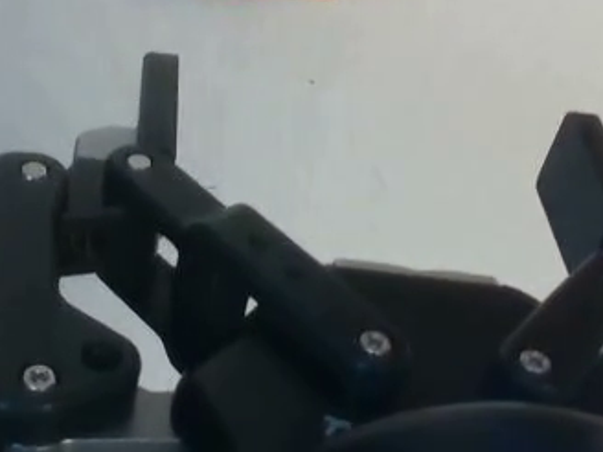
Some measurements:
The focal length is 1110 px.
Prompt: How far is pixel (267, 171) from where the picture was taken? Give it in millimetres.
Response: I'd estimate 491 mm.

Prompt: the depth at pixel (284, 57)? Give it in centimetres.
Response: Approximately 45.8 cm.

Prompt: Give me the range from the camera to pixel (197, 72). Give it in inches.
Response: 18.1 in or so.

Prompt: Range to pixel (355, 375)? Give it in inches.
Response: The depth is 5.3 in.

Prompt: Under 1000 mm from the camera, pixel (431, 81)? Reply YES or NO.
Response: YES

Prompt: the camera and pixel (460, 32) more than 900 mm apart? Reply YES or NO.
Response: NO

